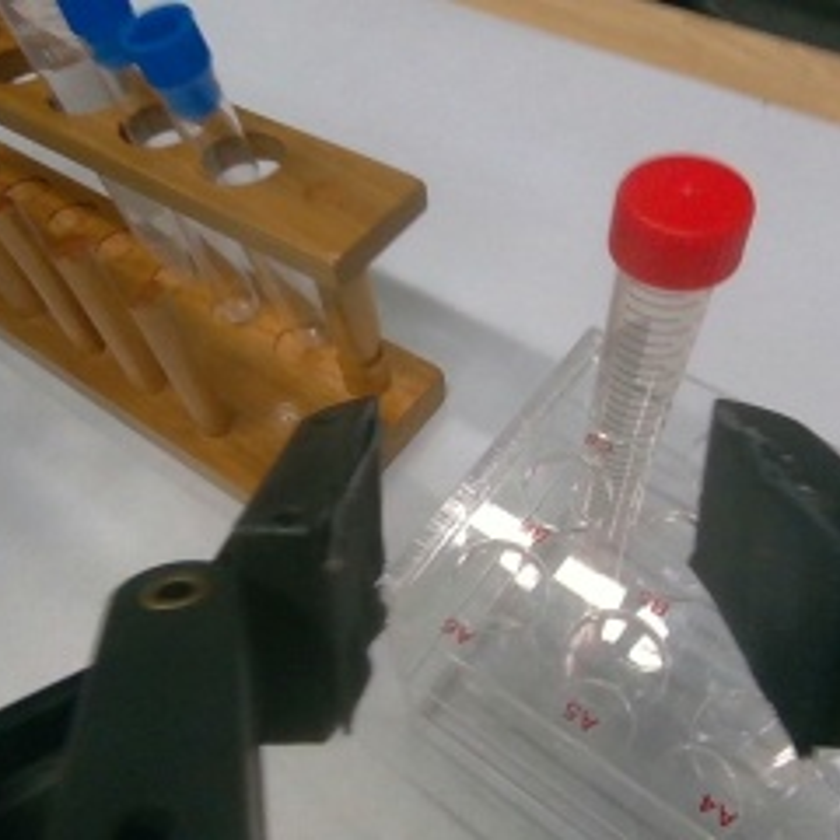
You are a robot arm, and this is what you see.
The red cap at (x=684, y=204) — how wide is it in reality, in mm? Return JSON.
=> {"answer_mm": 19}
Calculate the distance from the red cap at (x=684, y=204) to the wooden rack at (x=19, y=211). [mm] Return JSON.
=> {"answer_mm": 181}
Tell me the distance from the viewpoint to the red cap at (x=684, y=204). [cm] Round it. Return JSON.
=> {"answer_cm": 11}
